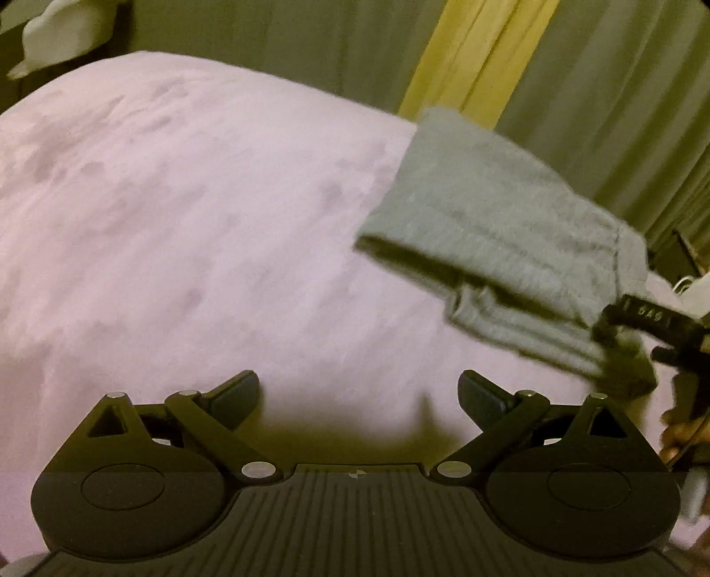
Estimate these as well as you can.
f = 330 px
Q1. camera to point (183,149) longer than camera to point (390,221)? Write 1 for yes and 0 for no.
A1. 1

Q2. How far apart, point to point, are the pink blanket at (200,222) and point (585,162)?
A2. 124.6 cm

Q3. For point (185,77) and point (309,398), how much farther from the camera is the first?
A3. 17.6 cm

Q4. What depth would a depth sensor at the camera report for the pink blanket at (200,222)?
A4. 23.5 cm

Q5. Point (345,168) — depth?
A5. 32.1 cm

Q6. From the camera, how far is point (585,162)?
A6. 94.2 cm

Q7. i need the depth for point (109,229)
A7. 20.6 cm

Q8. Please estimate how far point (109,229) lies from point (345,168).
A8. 23.0 cm

